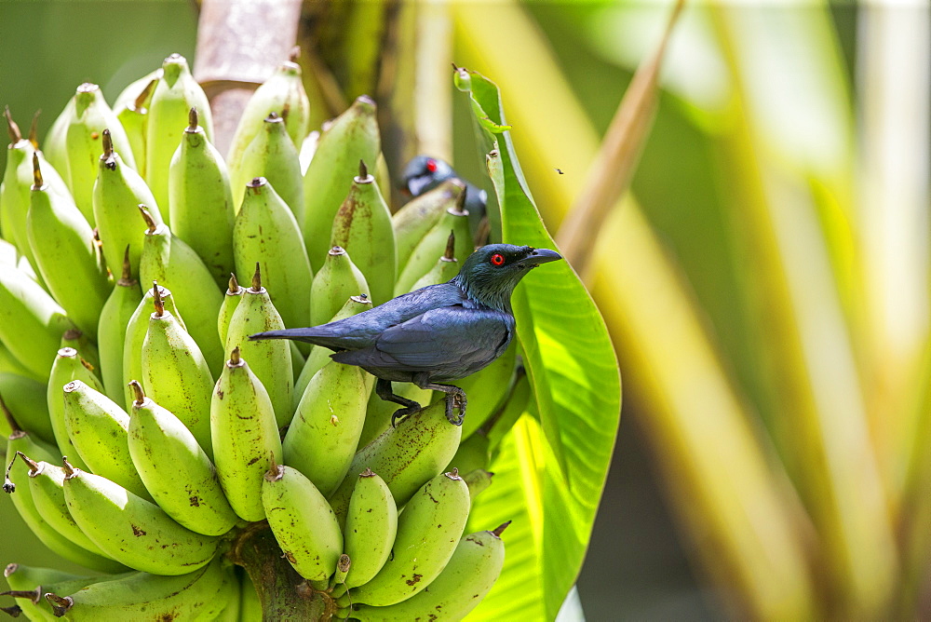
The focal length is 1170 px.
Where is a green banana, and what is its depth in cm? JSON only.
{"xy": [65, 253], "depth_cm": 73.6}
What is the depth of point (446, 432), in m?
0.665
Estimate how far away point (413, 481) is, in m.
0.676
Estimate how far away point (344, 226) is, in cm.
73.0
